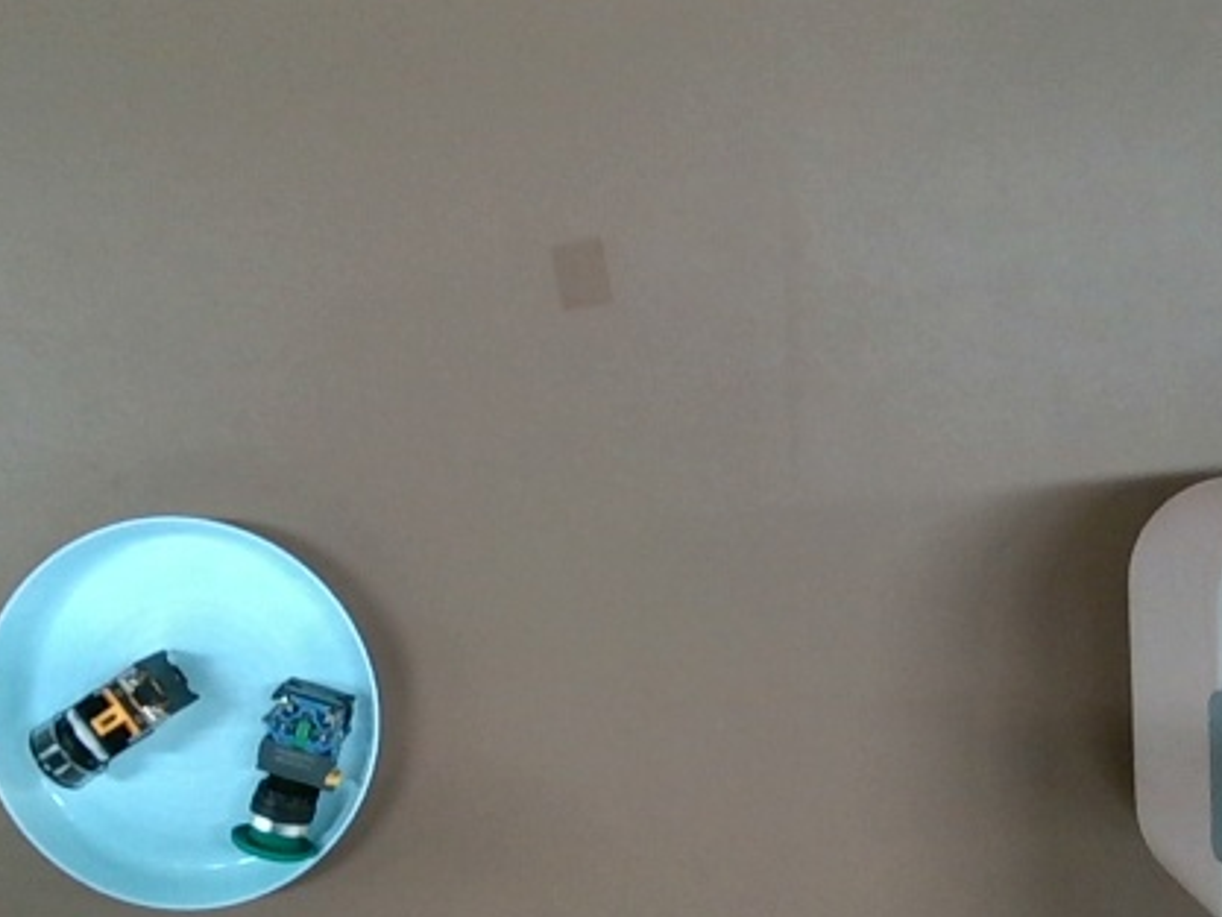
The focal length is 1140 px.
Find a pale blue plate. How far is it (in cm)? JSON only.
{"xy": [200, 590], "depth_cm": 53.4}
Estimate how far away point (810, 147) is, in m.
0.52
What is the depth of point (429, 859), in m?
0.55
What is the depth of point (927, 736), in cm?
54.3
